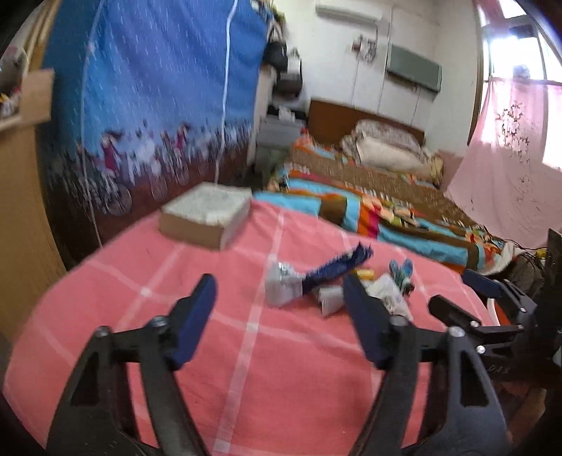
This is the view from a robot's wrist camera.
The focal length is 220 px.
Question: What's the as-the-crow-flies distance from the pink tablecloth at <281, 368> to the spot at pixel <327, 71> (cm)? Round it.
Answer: The Euclidean distance from the pink tablecloth at <281, 368> to the spot at pixel <327, 71> measures 273 cm.

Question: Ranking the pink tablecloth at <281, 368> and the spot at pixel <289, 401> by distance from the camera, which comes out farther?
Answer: Of the pink tablecloth at <281, 368> and the spot at pixel <289, 401>, the one sitting further away is the pink tablecloth at <281, 368>.

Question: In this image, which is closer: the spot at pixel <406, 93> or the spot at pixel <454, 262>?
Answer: Comparing the spot at pixel <406, 93> and the spot at pixel <454, 262>, the smaller distance from the camera belongs to the spot at pixel <454, 262>.

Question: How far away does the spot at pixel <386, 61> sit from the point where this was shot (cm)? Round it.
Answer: The image puts the spot at pixel <386, 61> at a depth of 177 cm.

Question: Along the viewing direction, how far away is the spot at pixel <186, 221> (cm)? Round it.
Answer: In this image, the depth of the spot at pixel <186, 221> is roughly 24 cm.

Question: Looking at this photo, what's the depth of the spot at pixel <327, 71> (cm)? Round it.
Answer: In camera coordinates, the spot at pixel <327, 71> has a depth of 201 cm.

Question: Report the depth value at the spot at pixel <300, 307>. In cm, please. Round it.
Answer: The distance between the camera and the spot at pixel <300, 307> comes out to 19 cm.

